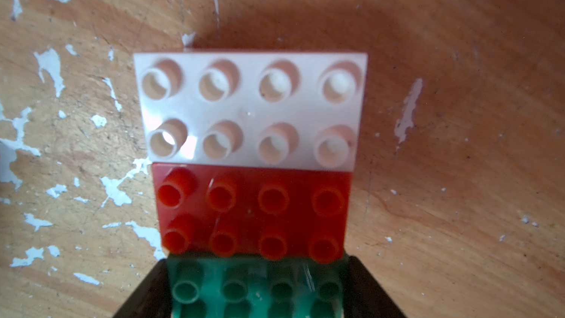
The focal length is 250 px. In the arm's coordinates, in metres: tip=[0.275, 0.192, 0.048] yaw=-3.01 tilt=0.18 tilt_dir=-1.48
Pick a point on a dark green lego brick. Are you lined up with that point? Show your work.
Dark green lego brick: at (240, 293)
Where the gripper would land: (260, 272)
Error right in the image ≈ -0.007 m
Error up in the image ≈ 0.000 m
Image right, in the arm's axes = (cos(yaw), sin(yaw)) = (cos(-3.01), sin(-3.01)) = (-0.991, -0.131)
Image up, in the arm's axes = (-sin(yaw), cos(yaw)) = (0.131, -0.991)
Move = error right * image right + error up * image up = -0.007 * (-0.991, -0.131) + 0.000 * (0.131, -0.991) = (0.007, 0.001) m
Goal = tip + move = (0.275, 0.192) + (0.007, 0.001) = (0.282, 0.193) m
Distance to move = sqrt(0.007^2 + 0.001^2) = 0.007 m
Lined up (within 0.02 m)? 0.007 < 0.02, so yes
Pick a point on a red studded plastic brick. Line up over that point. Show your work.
Red studded plastic brick: at (284, 223)
Where the gripper would land: (260, 272)
Error right in the image ≈ 0.007 m
Error up in the image ≈ 0.024 m
Image right, in the arm's axes = (cos(yaw), sin(yaw)) = (cos(-3.01), sin(-3.01)) = (-0.991, -0.131)
Image up, in the arm's axes = (-sin(yaw), cos(yaw)) = (0.131, -0.991)
Move = error right * image right + error up * image up = 0.007 * (-0.991, -0.131) + 0.024 * (0.131, -0.991) = (-0.004, -0.025) m
Goal = tip + move = (0.275, 0.192) + (-0.004, -0.025) = (0.271, 0.167) m
Distance to move = sqrt((-0.004)^2 + (-0.025)^2) = 0.025 m
Lined up to begin with (within 0.02 m)? 0.025 >= 0.02, so no
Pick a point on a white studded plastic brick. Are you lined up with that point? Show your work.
White studded plastic brick: at (234, 108)
Where the gripper would land: (260, 272)
Error right in the image ≈ -0.008 m
Error up in the image ≈ 0.060 m
Image right, in the arm's axes = (cos(yaw), sin(yaw)) = (cos(-3.01), sin(-3.01)) = (-0.991, -0.131)
Image up, in the arm's axes = (-sin(yaw), cos(yaw)) = (0.131, -0.991)
Move = error right * image right + error up * image up = -0.008 * (-0.991, -0.131) + 0.060 * (0.131, -0.991) = (0.016, -0.058) m
Goal = tip + move = (0.275, 0.192) + (0.016, -0.058) = (0.291, 0.134) m
Distance to move = sqrt(0.016^2 + (-0.058)^2) = 0.060 m
Lined up (within 0.02 m)? 0.060 >= 0.02, so no
